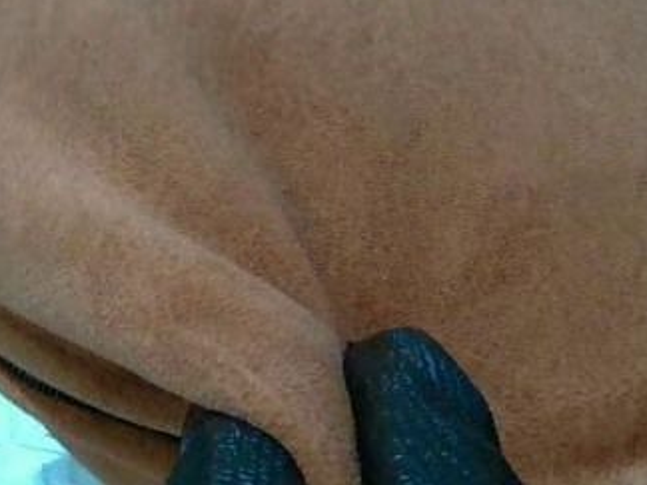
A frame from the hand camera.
the surface at 312,242 z-depth: 105 millimetres
the surface at 52,122 depth (from camera): 97 millimetres
estimated depth of the surface at 144,300: 80 millimetres
distance from camera to the surface at 322,276: 104 millimetres
the surface at 158,252 range from camera: 84 millimetres
the surface at 584,404 camera depth: 103 millimetres
camera depth of the surface at 338,382: 75 millimetres
